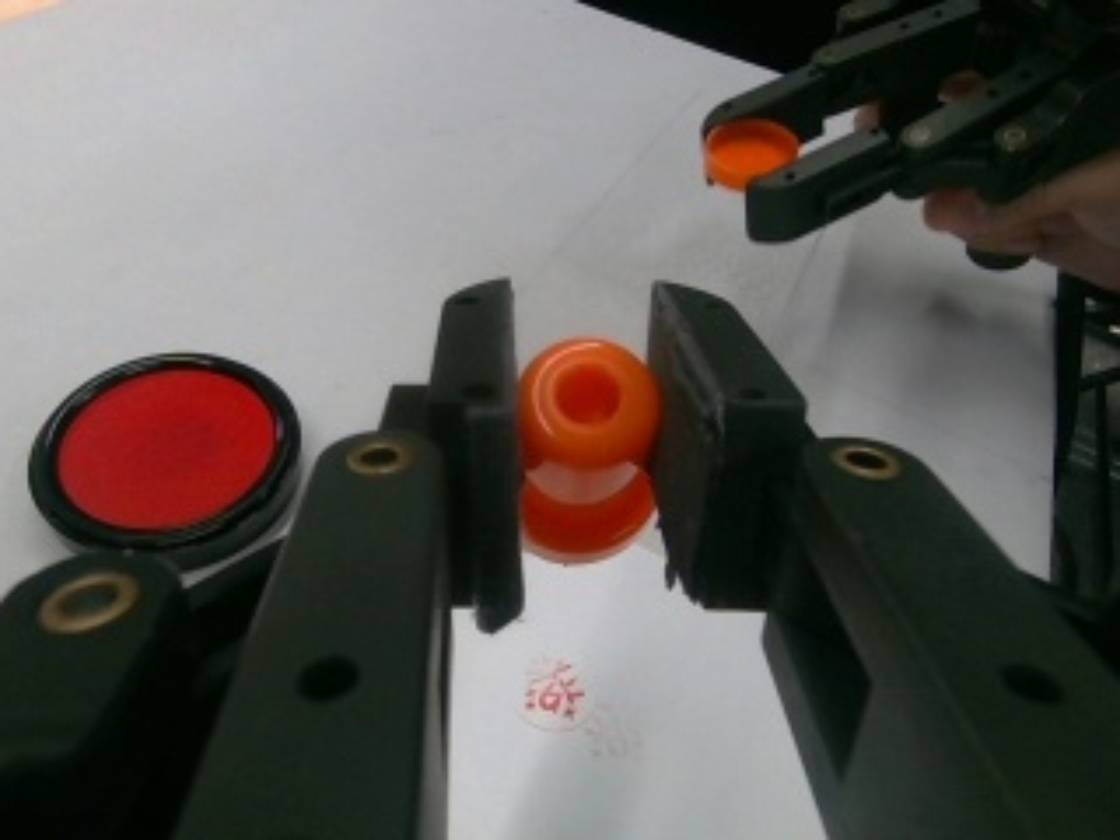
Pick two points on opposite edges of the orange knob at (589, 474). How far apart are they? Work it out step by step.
Physical span ≈ 2.9 cm
Edge pixels: (589, 341), (589, 558)
Apparent span = 558 − 341 = 217 px
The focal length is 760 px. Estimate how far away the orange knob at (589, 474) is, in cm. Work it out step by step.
Distance from the camera = focal length × physical span / apparent span = 760 × 2.9 / 217 = 10.2 cm
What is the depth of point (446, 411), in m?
0.08
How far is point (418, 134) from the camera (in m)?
0.35
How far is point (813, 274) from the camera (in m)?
0.33
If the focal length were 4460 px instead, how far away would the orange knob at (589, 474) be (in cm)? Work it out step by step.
Distance from the camera = focal length × physical span / apparent span = 4460 × 2.9 / 217 = 59.6 cm
